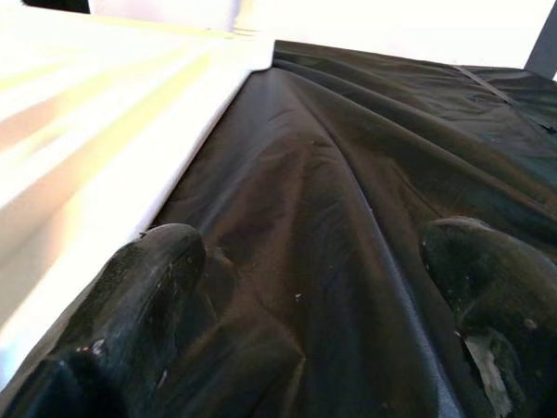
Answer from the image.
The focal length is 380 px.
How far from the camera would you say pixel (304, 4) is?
54.8 cm
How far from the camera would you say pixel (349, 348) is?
12.3 cm
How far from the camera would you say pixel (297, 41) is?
57.0 cm
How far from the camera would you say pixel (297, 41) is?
57.0 cm
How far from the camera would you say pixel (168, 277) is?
7.4 cm
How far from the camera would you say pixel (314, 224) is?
17.7 cm
